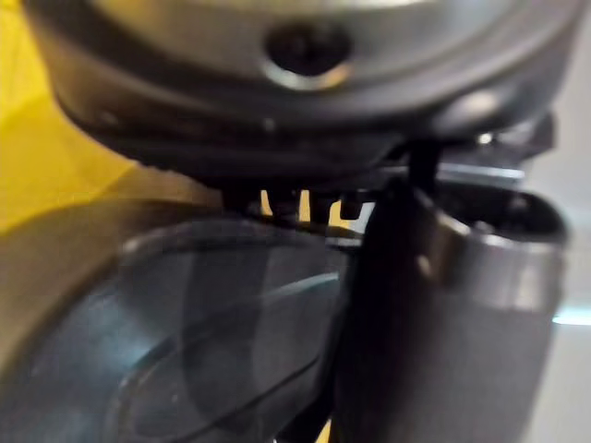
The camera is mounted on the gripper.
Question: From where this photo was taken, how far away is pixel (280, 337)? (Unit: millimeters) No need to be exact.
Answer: 78

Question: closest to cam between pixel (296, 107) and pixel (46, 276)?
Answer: pixel (296, 107)

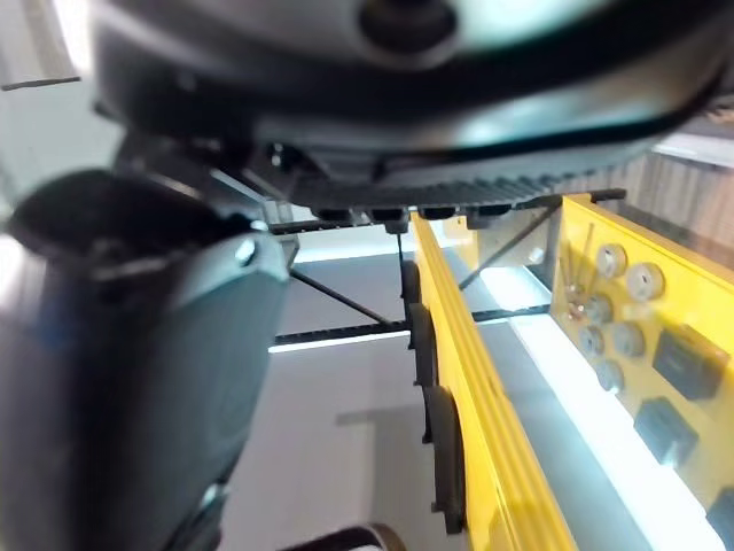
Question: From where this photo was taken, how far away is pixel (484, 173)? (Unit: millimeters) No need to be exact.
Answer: 61

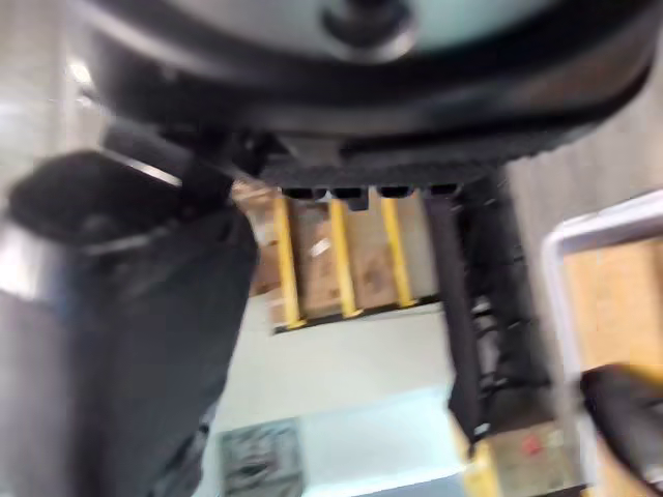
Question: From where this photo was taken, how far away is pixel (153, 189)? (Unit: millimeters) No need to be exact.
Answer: 55

